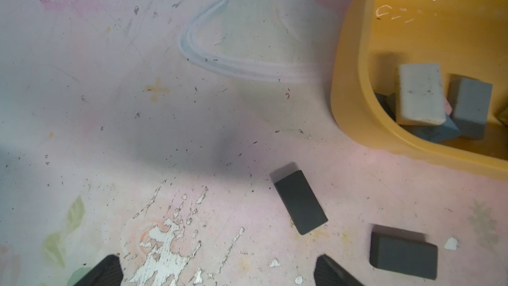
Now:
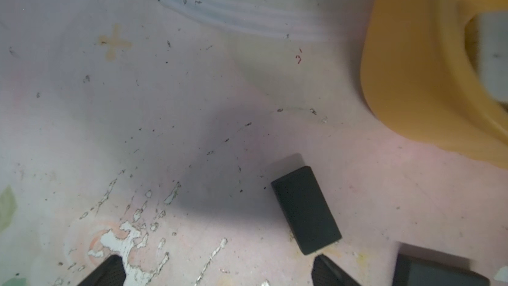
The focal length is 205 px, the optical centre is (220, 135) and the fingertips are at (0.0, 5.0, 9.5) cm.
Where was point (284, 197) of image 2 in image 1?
[284, 194]
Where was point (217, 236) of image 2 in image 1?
[237, 226]
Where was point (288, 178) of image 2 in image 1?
[286, 179]
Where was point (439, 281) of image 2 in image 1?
[401, 249]
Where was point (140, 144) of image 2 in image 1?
[177, 160]
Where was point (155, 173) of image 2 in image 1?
[188, 181]
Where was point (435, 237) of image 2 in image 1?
[397, 218]
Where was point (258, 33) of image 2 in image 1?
[258, 79]
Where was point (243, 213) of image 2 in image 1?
[255, 208]
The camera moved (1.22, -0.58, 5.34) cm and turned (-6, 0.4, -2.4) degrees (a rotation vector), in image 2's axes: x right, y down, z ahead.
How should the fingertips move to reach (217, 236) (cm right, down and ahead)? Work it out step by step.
In image 1: (237, 226)
Lens distortion: small
Without the rotation = (237, 226) rotated by (6, -0.4, 2.4) degrees = (232, 202)
Disparity in y = 202 − 236 = -34 px
Pixels from centre = 202 − 135 = 67 px
Depth = (focal length × move down − pixels from centre × move ahead) / disparity = (205 × (-0.58) − 67 × 5.34) / (-34) = (-118.9 − 357.78) / (-34) = -476.68 / (-34) = 14.0 cm
Right of the camera ≈ -0.2 cm
Down from the camera ≈ 6.4 cm
Offset = (right, down, depth) − fingertips = (-0.2, 6.4, 14.0) − (0.0, 5.0, 9.5) = (-0.2, 1.4, 4.5) cm
Between the fingers? no
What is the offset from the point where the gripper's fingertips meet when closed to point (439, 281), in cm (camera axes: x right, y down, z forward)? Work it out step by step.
In image 1: (401, 249)
Lens distortion: small
Without the rotation = (401, 249) rotated by (6, -0.4, 2.4) degrees = (385, 229)
Disparity in x = 385 − 439 = -54 px
Pixels from centre = 385 − 220 = 165 px
Depth = (focal length × move right − pixels from centre × move ahead) / disparity = (205 × 1.22 − 165 × 5.34) / (-54) = (250.1 − 881.1) / (-54) = -631 / (-54) = 11.7 cm
Right of the camera ≈ 12.6 cm
Down from the camera ≈ 7.8 cm
Offset = (right, down, depth) − fingertips = (12.6, 7.8, 11.7) − (0.0, 5.0, 9.5) = (12.6, 2.8, 2.2) cm
Between the fingers? no
